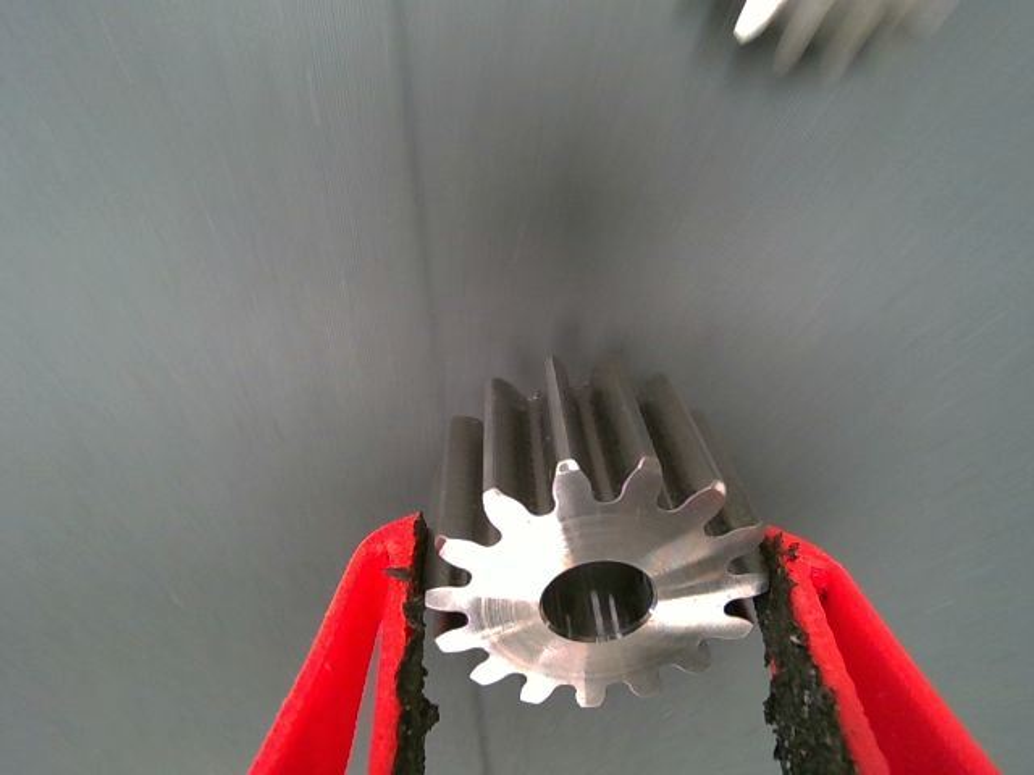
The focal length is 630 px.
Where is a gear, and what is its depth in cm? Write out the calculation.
Location: (605, 585)
Edge pixels: (588, 706), (611, 363)
Apparent size = √((611 - 588)² + (706 - 363)²) = 344 px
Actual size ≈ 5.2 cm
Distance from the camera = focal length × actual size / apparent size = 630 × 5.2 / 344 = 9.5 cm
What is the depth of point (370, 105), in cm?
11.7
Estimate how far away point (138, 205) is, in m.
0.123
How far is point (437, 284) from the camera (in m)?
0.130
